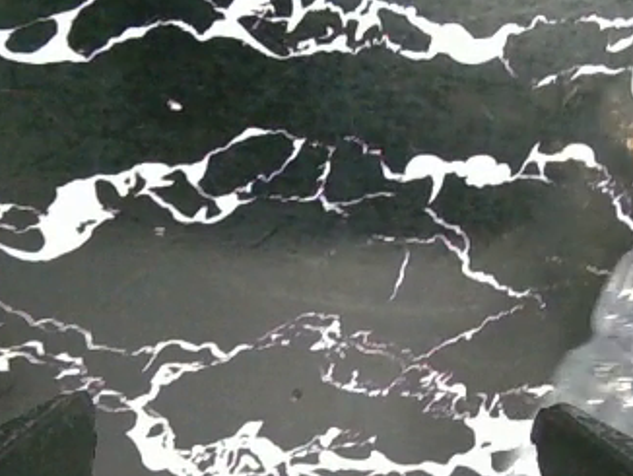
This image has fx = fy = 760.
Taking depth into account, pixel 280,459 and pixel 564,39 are 15.4 cm apart.
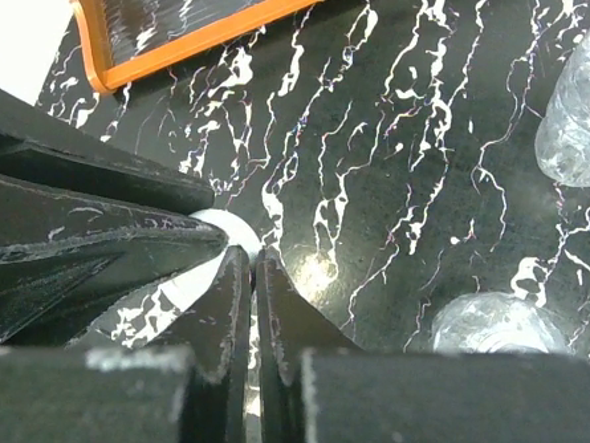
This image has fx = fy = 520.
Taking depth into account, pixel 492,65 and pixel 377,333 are 24.2 cm apart.
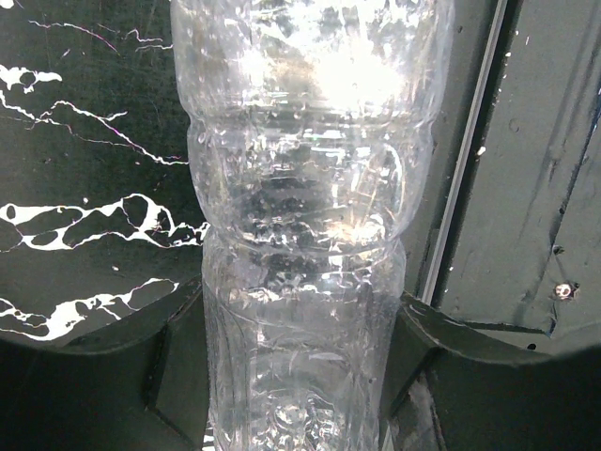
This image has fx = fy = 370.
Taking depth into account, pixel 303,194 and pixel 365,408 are 6.7 cm apart.
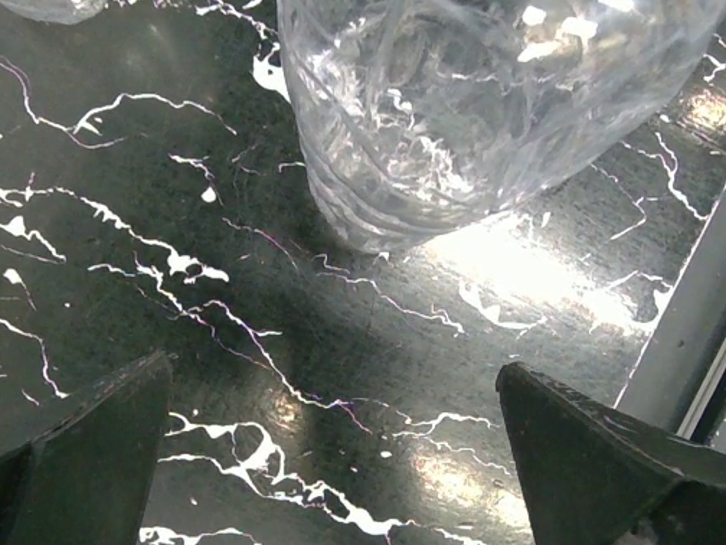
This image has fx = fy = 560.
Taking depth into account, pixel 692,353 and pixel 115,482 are 24.7 cm apart.
